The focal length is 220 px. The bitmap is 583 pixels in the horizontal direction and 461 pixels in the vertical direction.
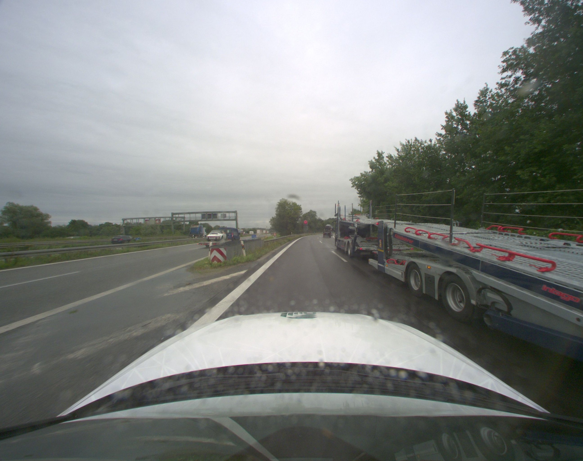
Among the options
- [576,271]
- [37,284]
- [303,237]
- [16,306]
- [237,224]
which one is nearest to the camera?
[576,271]

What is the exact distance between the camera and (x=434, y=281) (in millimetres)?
4509

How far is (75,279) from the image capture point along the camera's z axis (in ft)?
25.5

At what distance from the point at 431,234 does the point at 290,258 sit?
8160mm

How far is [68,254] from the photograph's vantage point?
13.8 m

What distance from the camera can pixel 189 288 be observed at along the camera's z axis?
595 cm

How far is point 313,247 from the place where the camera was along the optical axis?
20.8m

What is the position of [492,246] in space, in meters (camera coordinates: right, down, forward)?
(3.45, 0.30, 3.82)

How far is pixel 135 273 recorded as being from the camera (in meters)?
8.72

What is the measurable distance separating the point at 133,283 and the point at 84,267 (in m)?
6.56

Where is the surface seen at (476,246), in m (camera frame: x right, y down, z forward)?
(3.10, 0.29, 3.73)

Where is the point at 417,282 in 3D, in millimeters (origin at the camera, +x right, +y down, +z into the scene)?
(2753, 1192, 4935)

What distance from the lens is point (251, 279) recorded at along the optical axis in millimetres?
6952

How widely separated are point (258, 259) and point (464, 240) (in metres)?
9.39

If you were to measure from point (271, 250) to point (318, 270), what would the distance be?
8.66 m

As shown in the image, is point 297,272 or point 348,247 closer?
point 297,272

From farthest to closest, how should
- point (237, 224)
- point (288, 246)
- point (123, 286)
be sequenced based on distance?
point (237, 224) → point (288, 246) → point (123, 286)

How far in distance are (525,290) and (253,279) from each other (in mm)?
6056

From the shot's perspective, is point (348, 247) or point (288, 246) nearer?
point (348, 247)

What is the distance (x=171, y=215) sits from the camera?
70.6 meters

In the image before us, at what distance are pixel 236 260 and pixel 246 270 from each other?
6.53ft

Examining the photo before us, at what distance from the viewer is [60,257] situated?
1313 centimetres

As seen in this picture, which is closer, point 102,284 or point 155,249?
point 102,284
